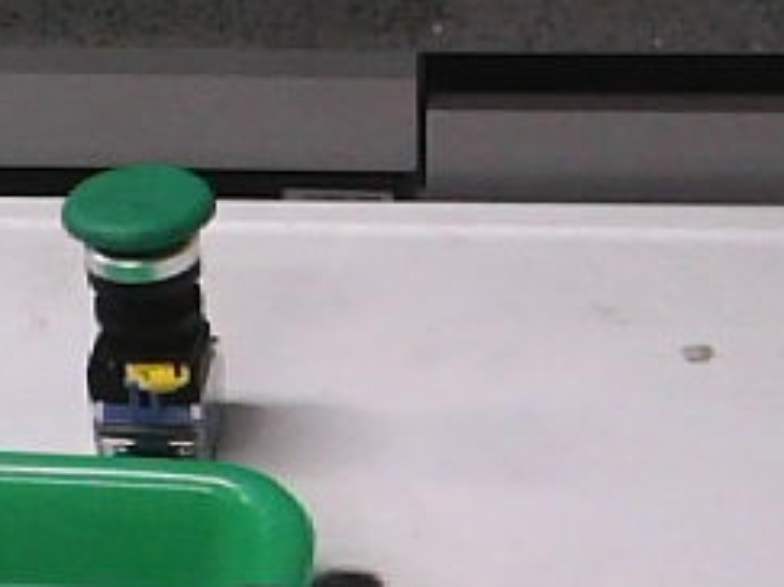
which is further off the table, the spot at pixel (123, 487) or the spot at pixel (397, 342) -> The spot at pixel (123, 487)
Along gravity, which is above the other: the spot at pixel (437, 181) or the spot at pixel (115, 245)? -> The spot at pixel (115, 245)
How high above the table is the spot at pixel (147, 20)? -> 2.8 inches
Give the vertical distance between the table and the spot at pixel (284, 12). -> 2.9 inches
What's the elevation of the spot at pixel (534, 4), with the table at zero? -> 3.0 inches
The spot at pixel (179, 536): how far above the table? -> 0.6 inches
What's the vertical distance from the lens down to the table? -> 10.2 inches
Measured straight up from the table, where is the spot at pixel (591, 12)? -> 2.9 inches
